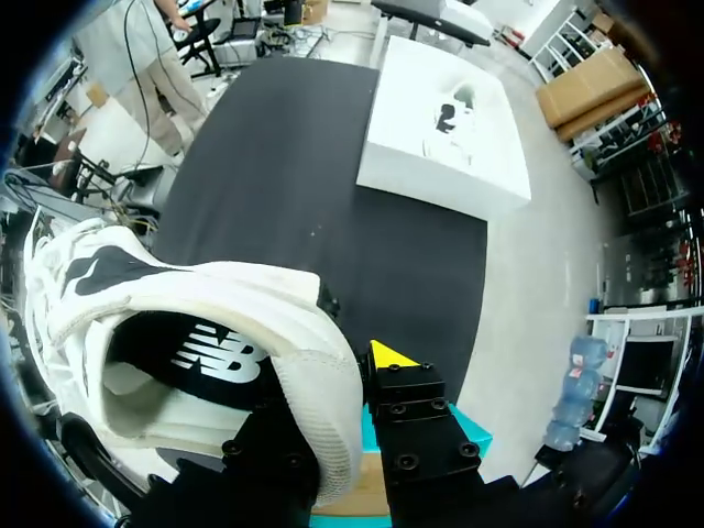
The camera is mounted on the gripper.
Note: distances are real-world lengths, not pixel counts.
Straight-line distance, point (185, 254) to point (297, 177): 26.9 centimetres.
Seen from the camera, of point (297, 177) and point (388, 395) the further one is point (297, 177).
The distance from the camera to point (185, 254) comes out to 36.8 centimetres.
